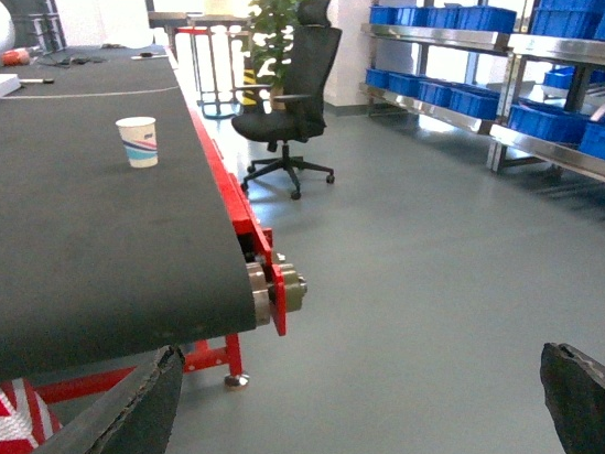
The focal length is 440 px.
Consider two claims. First: the dark matting is farther from the lens than the paper cup. Second: the paper cup is farther from the lens than the dark matting. Which one is correct, the second claim or the first claim? the second claim
Which side edge, right or left, could the paper cup reach with the shorter sideways trip? left
Should the camera pan left to bring the dark matting to the centre of the shot? yes
